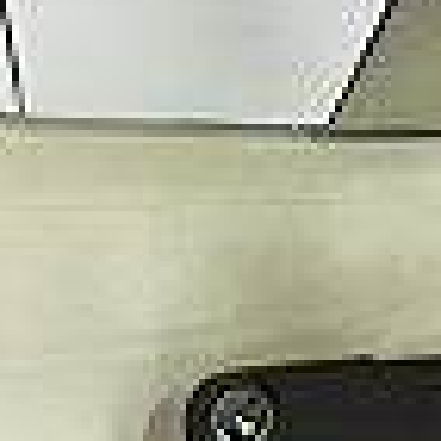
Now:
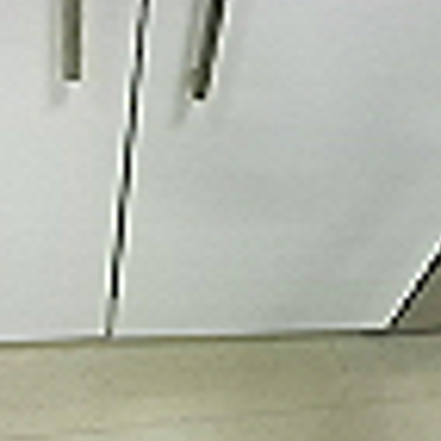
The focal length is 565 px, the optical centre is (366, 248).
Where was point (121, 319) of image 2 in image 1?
[28, 96]
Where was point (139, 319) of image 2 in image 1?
[49, 97]
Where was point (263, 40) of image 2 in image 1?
out of view
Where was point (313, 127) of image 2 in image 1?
out of view
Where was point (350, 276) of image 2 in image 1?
[276, 59]
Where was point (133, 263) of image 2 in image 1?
[24, 24]
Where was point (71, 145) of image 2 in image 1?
out of view
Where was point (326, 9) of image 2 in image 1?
out of view
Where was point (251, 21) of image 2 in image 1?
out of view
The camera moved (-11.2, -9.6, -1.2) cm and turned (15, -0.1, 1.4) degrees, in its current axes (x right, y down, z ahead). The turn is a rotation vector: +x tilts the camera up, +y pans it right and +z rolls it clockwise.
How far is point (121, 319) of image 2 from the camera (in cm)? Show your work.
In image 1: (28, 96)
Lens distortion: small
With the camera's turn undone = (28, 96) rotated by (-15, 0.1, -1.4) degrees = (39, 255)
Shift in x = 39 − 121 = -82 px
Pixels from centre = 39 − 366 = -327 px
Depth = (focal length × move right − pixels from centre × move ahead) ÷ shift = (565 × (-11.2) − (-327) × (-1.2)) ÷ (-82) = (-6328 − 392.4) ÷ (-82) = -6720.4 ÷ (-82) = 82.0 cm
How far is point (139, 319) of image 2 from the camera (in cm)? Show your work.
In image 1: (49, 97)
Lens distortion: small
With the camera's turn undone = (49, 97) rotated by (-15, 0.1, -1.4) degrees = (59, 256)
Shift in x = 59 − 139 = -80 px
Pixels from centre = 59 − 366 = -307 px
Depth = (focal length × move right − pixels from centre × move ahead) ÷ shift = (565 × (-11.2) − (-307) × (-1.2)) ÷ (-80) = (-6328 − 368.4) ÷ (-80) = -6696.4 ÷ (-80) = 83.7 cm
